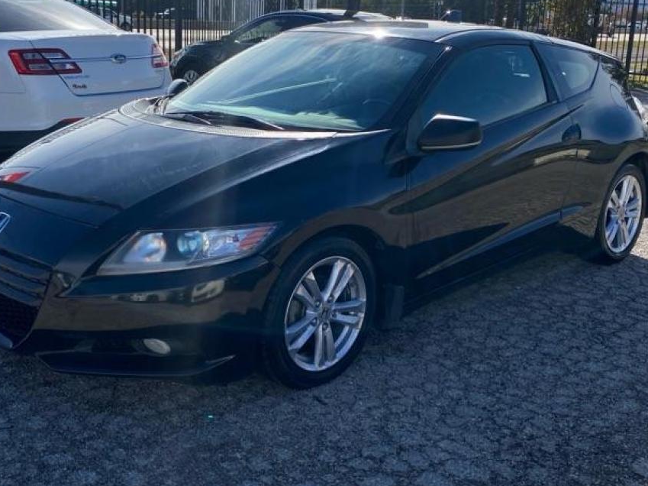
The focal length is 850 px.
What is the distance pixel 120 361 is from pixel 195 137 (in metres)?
1.16

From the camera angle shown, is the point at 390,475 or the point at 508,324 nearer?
the point at 390,475

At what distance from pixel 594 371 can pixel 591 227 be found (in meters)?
1.55

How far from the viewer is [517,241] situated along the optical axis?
4707mm

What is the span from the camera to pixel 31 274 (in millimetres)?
3258

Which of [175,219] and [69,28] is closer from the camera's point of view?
[175,219]

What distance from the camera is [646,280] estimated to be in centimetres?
541

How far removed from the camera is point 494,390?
12.5 ft

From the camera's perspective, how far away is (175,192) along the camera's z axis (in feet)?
10.9

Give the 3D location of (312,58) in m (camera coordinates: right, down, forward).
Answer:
(-0.06, -1.00, 4.59)

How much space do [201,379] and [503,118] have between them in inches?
89.5

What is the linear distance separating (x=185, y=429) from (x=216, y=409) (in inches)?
7.8

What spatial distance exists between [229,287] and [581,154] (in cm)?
276

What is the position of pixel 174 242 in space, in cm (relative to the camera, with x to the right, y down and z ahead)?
(-57, 0, 320)

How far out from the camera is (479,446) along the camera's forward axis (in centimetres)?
333

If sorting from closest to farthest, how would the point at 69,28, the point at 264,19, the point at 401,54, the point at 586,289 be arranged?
the point at 401,54 → the point at 586,289 → the point at 69,28 → the point at 264,19

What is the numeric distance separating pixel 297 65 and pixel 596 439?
2.43 metres

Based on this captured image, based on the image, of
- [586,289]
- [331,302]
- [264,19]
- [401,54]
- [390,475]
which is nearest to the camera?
[390,475]

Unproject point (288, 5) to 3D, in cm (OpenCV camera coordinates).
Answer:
(-81, -534, 1895)

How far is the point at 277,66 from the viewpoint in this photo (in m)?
4.65

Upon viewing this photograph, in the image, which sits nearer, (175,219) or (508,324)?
(175,219)

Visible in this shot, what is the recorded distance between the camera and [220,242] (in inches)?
127

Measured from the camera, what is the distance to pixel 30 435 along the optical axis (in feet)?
10.5
